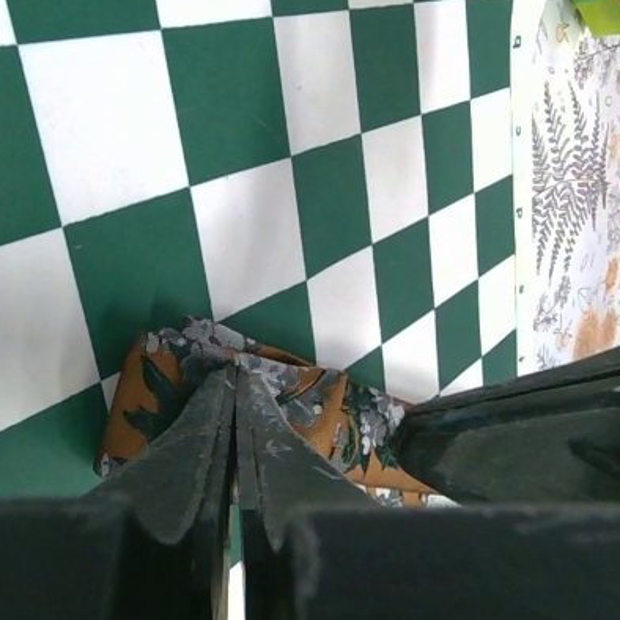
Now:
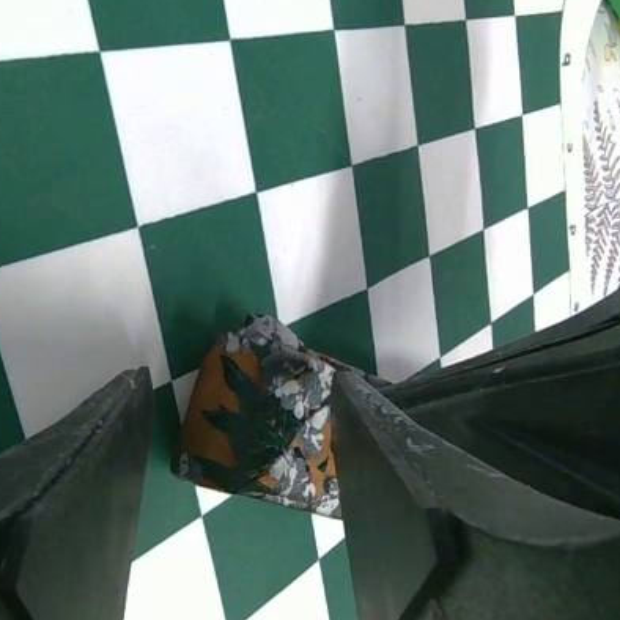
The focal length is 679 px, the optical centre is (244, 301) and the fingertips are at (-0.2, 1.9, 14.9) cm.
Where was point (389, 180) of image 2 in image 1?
[330, 169]
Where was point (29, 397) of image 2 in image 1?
out of view
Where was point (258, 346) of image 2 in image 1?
[178, 347]
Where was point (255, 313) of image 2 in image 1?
[189, 313]
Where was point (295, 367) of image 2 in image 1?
[218, 365]
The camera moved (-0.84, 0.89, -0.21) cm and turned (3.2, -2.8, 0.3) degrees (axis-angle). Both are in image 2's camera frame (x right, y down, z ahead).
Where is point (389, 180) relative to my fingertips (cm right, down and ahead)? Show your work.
Match in image 1: (330, 169)
Lens distortion: small
Without the rotation = (330, 169) rotated by (-3.2, 2.8, -0.3) degrees = (362, 207)
Shift in x = 362 − 389 = -27 px
Pixels from centre = 362 − 244 = 118 px
Depth = (focal length × move right − pixels from centre × move ahead) ÷ shift = (679 × (-0.84) − 118 × (-0.21)) ÷ (-27) = (-570.36 − (-24.78)) ÷ (-27) = -545.58 ÷ (-27) = 20.2 cm
Right of the camera = (x − centre x) × depth ÷ focal length = (389 − 244) × 20.2 ÷ 679 = 4.3 cm
Down from the camera = (y − centre y) × depth ÷ focal length = (180 − 301) × 20.2 ÷ 679 = -3.6 cm
Offset = (right, down, depth) − fingertips = (4.3, -3.6, 20.2) − (-0.2, 1.9, 14.9) = (4.5, -5.5, 5.3) cm
Between the fingers? no
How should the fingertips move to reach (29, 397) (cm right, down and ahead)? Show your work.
Match in image 1: out of view, so can't triangulate
Depth by eye ≈ 13.6 cm
Right of the camera = (x − centre x) × depth ÷ focal length = (29 − 244) × 13.6 ÷ 679 = -4.3 cm
Down from the camera = (y − centre y) × depth ÷ focal length = (397 − 301) × 13.6 ÷ 679 = 1.9 cm
Offset = (right, down, depth) − fingertips = (-4.3, 1.9, 13.6) − (-0.2, 1.9, 14.9) = (-4.1, 0.0, -1.3) cm
Between the fingers? maybe
